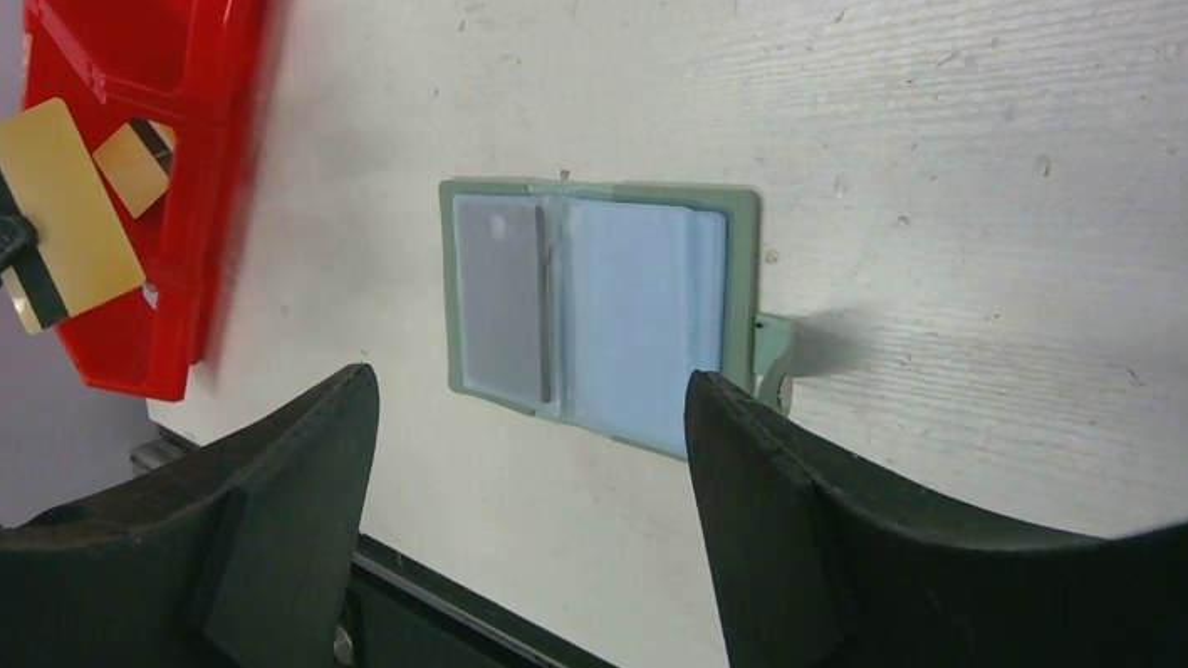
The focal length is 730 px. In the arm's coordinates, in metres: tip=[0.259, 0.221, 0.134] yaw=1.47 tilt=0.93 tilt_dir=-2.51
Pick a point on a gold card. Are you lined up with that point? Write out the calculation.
Gold card: at (22, 167)
Where the gripper would land if lowered vertically: (792, 279)
Offset right in the picture ≈ -0.274 m
Offset up in the picture ≈ 0.033 m
Picture right, in the arm's axes = (cos(yaw), sin(yaw)) = (cos(1.47), sin(1.47)) = (0.101, 0.995)
Picture up, in the arm's axes = (-sin(yaw), cos(yaw)) = (-0.995, 0.101)
Move = offset right · picture right + offset up · picture up = -0.274 · (0.101, 0.995) + 0.033 · (-0.995, 0.101) = (-0.061, -0.269) m
Target = tip + move = (0.259, 0.221) + (-0.061, -0.269) = (0.198, -0.048) m
Distance to move = √((-0.061)² + (-0.269)²) = 0.276 m
Lined up (within 0.02 m)? 0.276 ≥ 0.02, so no
